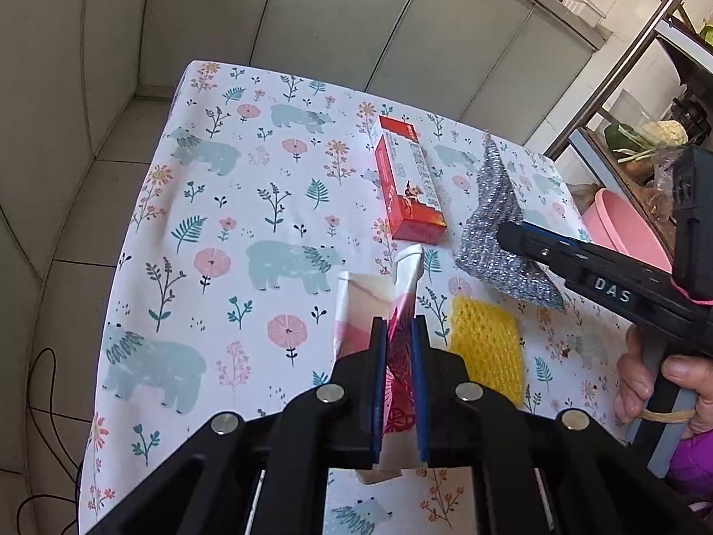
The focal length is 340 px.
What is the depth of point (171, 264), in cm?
16.8
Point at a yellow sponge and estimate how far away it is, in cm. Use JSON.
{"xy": [484, 331], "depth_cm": 22.9}
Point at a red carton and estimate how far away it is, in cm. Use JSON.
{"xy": [407, 186], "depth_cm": 27.5}
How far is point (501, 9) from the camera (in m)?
0.90
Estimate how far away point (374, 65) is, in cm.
100.0
